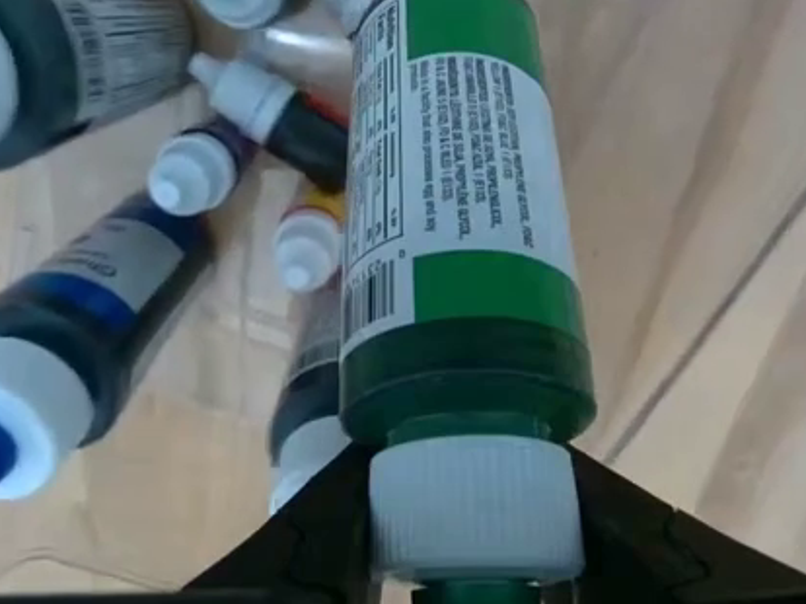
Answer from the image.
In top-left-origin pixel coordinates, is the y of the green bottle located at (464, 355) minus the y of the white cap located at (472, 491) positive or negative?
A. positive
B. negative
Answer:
B.
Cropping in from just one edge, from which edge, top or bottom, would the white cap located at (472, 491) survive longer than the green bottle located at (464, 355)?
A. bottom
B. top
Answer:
B.
